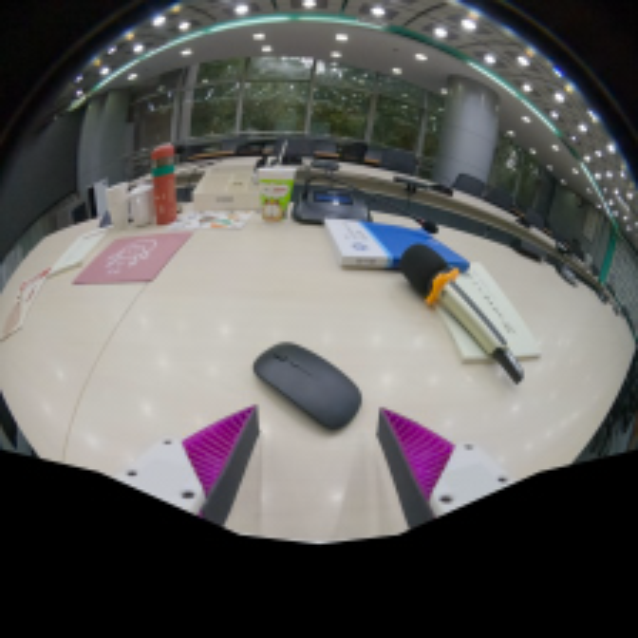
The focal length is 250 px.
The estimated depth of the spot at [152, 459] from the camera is 76 mm.
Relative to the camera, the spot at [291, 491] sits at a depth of 162 mm.
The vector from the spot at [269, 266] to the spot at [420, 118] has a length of 5996 mm.
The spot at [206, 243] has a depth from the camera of 462 mm.
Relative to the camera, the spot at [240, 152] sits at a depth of 2147 mm.
